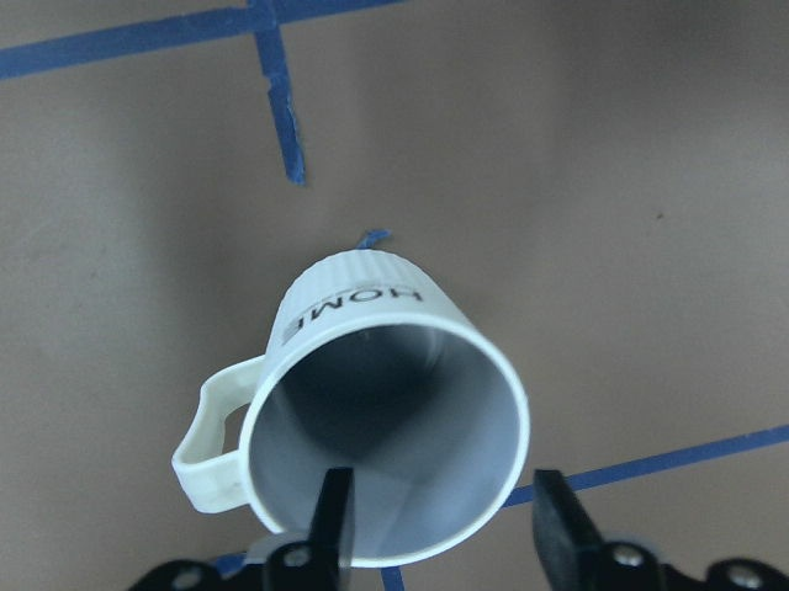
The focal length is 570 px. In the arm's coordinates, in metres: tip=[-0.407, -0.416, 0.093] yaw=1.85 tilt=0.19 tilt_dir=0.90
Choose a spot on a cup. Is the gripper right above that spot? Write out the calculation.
Cup: pixel (376, 381)
Where the gripper would land: (401, 368)
Offset right in the image ~ -0.011 m
Offset up in the image ~ -0.006 m
Image right, in the arm's axes = (cos(yaw), sin(yaw)) = (cos(1.85), sin(1.85)) = (-0.276, 0.961)
Image up, in the arm's axes = (-sin(yaw), cos(yaw)) = (-0.961, -0.276)
Move = offset right * image right + offset up * image up = -0.011 * (-0.276, 0.961) + (-0.006) * (-0.961, -0.276) = (0.009, -0.009) m
Goal = tip + move = (-0.407, -0.416) + (0.009, -0.009) = (-0.398, -0.425) m
Length of the move = sqrt(0.009**2 + (-0.009)**2) = 0.013 m
Lined up (within 0.02 m)? 0.013 < 0.02, so yes
